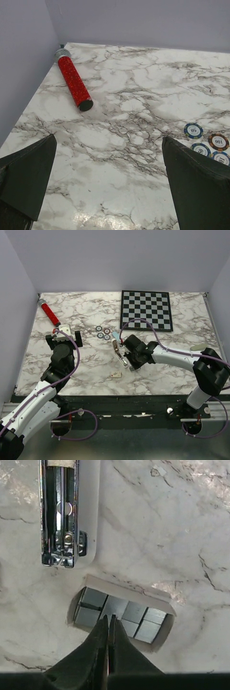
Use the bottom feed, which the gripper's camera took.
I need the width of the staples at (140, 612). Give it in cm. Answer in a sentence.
Edge to edge, the staples at (140, 612) spans 1.1 cm.

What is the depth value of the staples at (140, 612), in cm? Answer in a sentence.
The staples at (140, 612) sits 16.3 cm from the camera.

